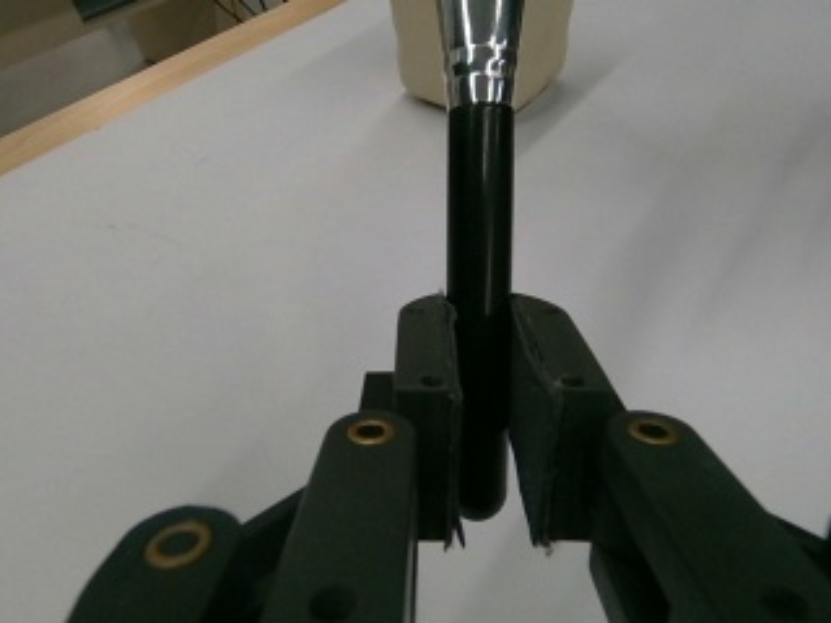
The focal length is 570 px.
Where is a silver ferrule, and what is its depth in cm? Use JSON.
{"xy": [468, 61], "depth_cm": 8.6}
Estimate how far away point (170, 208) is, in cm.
28.7
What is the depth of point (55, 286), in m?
0.253
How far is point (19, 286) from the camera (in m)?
0.255
